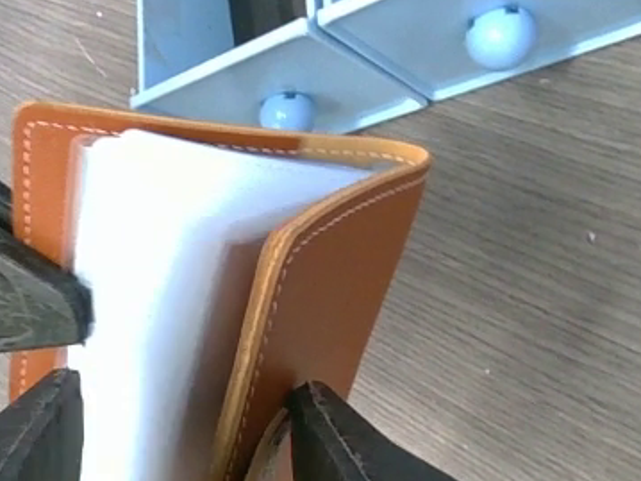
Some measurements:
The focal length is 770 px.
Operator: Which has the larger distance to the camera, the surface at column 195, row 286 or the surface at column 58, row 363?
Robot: the surface at column 58, row 363
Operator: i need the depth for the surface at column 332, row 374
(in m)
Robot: approx. 0.152 meters
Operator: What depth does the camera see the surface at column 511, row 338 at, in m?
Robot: approx. 0.260 meters
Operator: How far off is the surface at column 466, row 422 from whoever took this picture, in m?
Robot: approx. 0.262 meters
